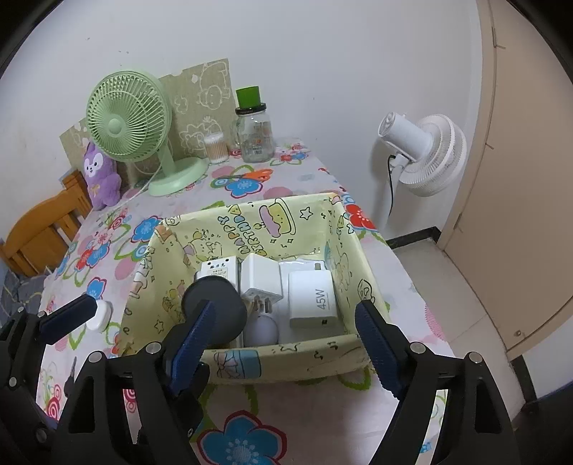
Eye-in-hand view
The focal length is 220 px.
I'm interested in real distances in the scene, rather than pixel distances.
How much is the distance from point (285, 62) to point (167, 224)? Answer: about 54 centimeters
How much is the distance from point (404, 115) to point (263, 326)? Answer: about 81 centimeters
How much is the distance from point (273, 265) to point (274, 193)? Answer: about 20 centimeters
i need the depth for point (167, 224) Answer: about 22 centimeters
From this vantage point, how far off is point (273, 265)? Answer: about 25 centimeters
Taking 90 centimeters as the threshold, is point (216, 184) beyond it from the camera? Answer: no
